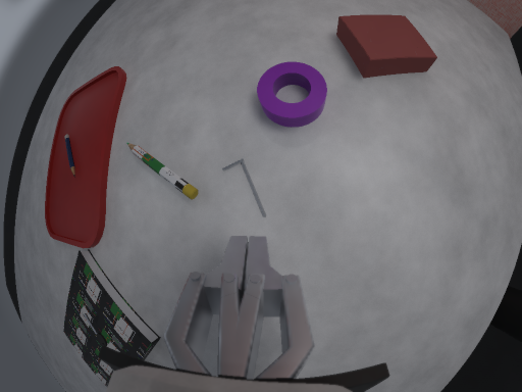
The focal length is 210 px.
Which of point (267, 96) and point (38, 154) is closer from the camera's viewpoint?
point (267, 96)

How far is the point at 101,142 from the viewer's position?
0.702 ft

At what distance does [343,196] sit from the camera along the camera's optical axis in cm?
16.0

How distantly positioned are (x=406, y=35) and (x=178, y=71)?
25.7 cm

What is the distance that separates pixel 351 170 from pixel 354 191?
0.056ft

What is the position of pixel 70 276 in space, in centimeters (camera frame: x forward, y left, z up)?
(21.7, 30.9, -12.9)

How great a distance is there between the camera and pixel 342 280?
15.3 centimetres

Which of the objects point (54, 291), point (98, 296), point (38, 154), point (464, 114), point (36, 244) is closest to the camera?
point (464, 114)

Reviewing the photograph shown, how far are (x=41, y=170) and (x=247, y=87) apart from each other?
1.519 ft

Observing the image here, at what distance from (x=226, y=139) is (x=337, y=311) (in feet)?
0.594

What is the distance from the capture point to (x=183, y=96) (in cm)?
19.7

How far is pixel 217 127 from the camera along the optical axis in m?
0.185

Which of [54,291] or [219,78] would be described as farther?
[54,291]

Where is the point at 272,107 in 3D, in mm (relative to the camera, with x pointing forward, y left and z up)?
(157, -9, 71)

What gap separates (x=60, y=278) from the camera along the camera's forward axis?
0.224 metres

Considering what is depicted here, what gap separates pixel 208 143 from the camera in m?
0.185

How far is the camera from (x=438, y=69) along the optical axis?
0.481 ft
